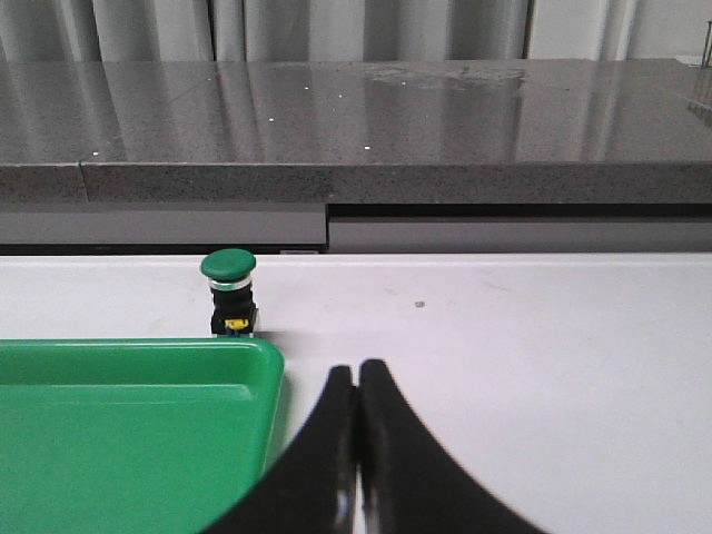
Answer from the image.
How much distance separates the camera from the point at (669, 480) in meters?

about 0.313 m

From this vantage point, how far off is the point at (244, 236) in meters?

about 0.560 m

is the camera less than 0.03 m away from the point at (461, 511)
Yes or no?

no

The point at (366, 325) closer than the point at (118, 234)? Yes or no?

yes

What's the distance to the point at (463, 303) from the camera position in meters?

about 0.477 m

